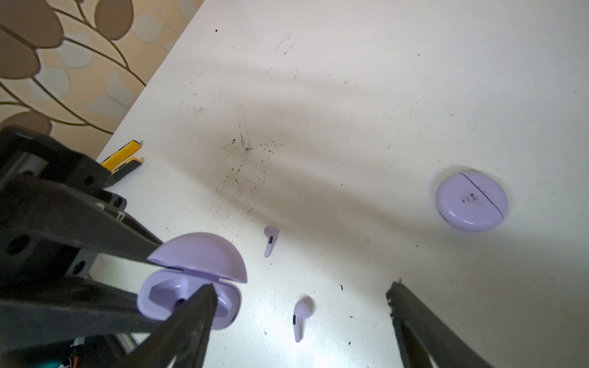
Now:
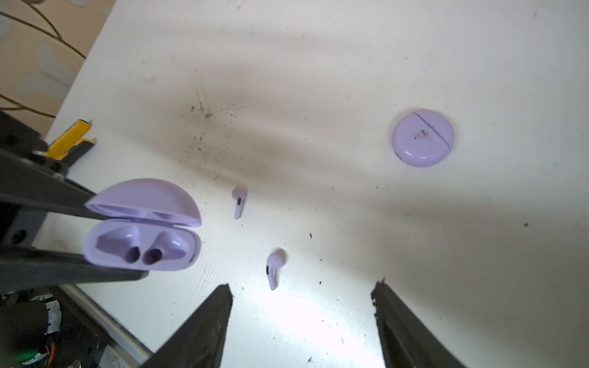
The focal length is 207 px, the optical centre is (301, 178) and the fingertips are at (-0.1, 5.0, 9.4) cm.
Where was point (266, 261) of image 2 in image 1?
[293, 309]
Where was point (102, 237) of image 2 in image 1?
[154, 288]
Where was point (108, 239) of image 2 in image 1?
[159, 289]
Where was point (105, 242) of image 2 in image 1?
[157, 292]
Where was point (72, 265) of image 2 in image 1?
[126, 314]
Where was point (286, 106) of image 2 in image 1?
[324, 149]
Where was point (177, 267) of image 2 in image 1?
[220, 326]
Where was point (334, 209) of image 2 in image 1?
[368, 262]
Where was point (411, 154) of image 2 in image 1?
[458, 216]
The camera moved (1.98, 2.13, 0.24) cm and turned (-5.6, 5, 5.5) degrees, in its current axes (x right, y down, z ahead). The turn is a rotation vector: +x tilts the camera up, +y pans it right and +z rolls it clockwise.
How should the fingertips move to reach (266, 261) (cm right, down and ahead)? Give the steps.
Same point in image 1: (293, 309)
Lens distortion: small, but non-square pixels can throw off triangulation
Depth ≈ 20.3 cm
Right of the camera ≈ -3.4 cm
Down from the camera ≈ 7.7 cm
From the fingertips = (right, down, depth) - fingertips = (-3.4, 7.7, 20.3) - (-0.1, 5.0, 9.4) = (-3.3, 2.7, 10.9) cm
Between the fingers? no
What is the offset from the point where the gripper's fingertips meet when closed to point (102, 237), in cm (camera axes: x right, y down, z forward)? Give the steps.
Same point in image 1: (154, 288)
Lens distortion: small
With the camera's turn undone = (154, 288) rotated by (5.6, -5, -5.5) degrees = (144, 284)
Parallax in y = 284 - 237 = 47 px
Pixels from centre = 284 - 178 = 106 px
Depth = (focal length · move down - pixels from centre · move ahead) / parallax = (207 · 2.13 - 106 · 0.24) / 47 = (440.91 - 25.44) / 47 = 415.47 / 47 = 8.8 cm
Right of the camera = (x - centre x) · depth / focal length = (102 - 301) · 8.8 / 207 = -8.5 cm
Down from the camera = (y - centre y) · depth / focal length = (237 - 178) · 8.8 / 207 = 2.5 cm
From the fingertips = (right, down, depth) - fingertips = (-8.5, 2.5, 8.8) - (-0.1, 5.0, 9.4) = (-8.4, -2.5, -0.6) cm
Between the fingers? no
